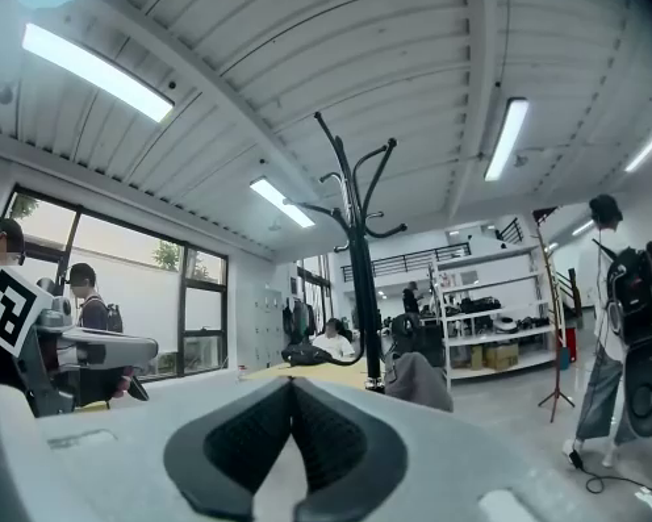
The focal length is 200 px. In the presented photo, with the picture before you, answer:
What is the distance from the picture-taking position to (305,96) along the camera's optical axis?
1407 mm

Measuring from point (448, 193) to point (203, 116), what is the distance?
134.54 inches

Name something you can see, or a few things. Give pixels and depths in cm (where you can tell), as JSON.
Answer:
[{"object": "cap", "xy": [7, 233]}, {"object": "coat stand", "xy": [362, 257], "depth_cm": 49.9}]

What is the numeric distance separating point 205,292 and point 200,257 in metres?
0.632

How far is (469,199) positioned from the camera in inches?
121.07

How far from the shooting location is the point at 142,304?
78.28 inches

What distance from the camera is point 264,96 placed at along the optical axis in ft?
4.373

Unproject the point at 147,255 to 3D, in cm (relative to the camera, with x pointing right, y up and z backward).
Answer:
(-253.7, 12.3, -217.9)

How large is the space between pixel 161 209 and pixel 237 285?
1.792 m

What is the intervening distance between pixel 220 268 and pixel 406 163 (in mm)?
3422

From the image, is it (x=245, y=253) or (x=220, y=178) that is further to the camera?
(x=245, y=253)

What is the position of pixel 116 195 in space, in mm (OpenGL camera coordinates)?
(-2466, 871, -1560)

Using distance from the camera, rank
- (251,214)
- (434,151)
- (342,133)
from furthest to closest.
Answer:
1. (251,214)
2. (434,151)
3. (342,133)

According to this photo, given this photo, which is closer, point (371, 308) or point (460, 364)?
point (371, 308)

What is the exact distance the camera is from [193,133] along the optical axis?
4.762 ft

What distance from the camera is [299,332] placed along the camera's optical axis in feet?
14.302

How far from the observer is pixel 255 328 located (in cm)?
300.3

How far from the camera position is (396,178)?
256.7 centimetres
